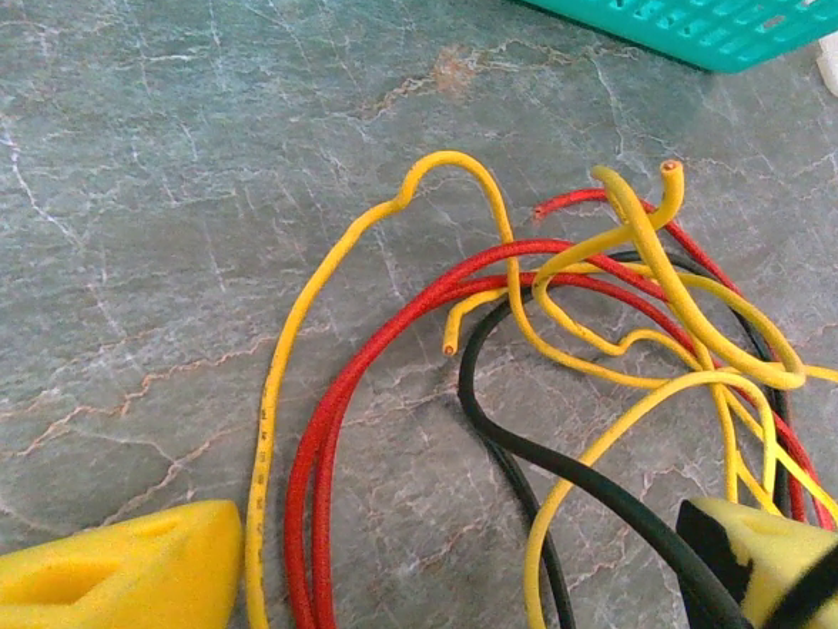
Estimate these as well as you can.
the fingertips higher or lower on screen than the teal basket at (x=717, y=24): Lower
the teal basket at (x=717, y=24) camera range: 7.4 inches
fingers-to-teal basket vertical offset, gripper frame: 3.2 inches up
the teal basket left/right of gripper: Right
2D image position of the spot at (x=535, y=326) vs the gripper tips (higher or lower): Higher
